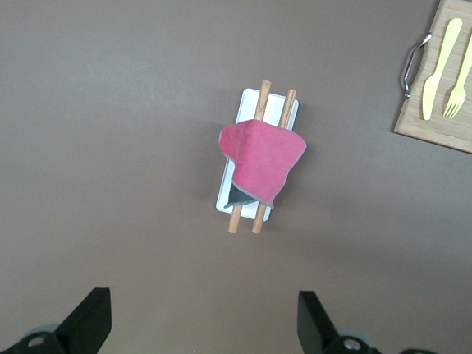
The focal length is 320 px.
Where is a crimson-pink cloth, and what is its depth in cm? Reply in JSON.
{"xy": [263, 149], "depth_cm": 49.0}
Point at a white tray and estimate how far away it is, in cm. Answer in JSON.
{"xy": [250, 94], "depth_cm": 59.1}
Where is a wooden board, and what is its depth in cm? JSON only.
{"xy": [462, 133], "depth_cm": 57.7}
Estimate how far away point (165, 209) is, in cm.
64.4
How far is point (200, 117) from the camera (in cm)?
61.1
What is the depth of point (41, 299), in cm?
68.9
